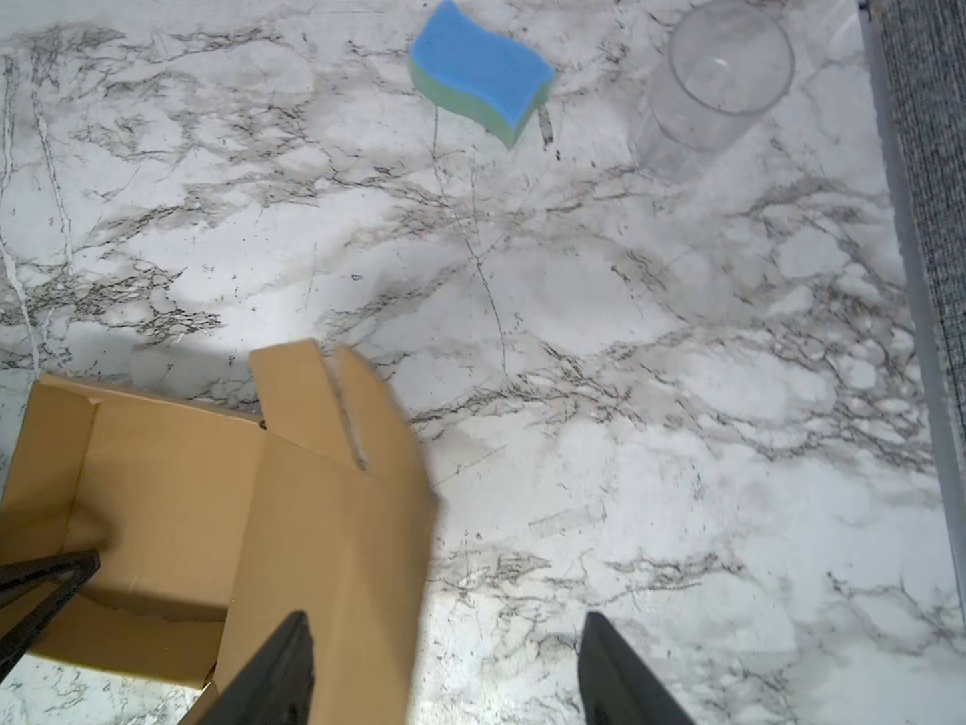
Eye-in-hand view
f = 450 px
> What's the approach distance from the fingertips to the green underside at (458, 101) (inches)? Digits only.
14.7
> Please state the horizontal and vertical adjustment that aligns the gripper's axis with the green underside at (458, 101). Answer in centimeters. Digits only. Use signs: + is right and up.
[+1.2, +11.6]
